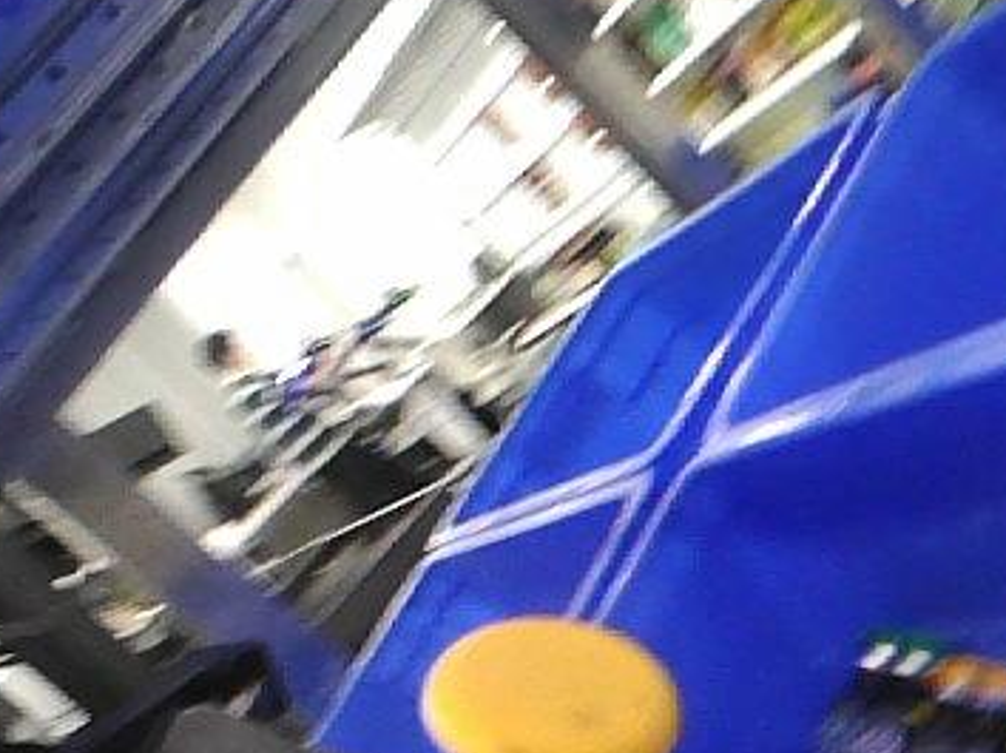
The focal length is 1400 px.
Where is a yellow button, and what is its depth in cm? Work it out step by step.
Pixel: (547, 703)
Opposite edges: (435, 664), (669, 752)
Apparent size = √((669 - 435)² + (752 - 664)²) = 250 px
Physical size ≈ 3.7 cm
Depth = focal length · physical size / apparent size = 1400 · 3.7 / 250 = 20.7 cm
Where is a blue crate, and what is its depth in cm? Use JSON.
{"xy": [649, 359], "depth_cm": 122.8}
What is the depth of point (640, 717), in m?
0.203
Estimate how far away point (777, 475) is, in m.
0.690
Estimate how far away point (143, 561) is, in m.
1.074
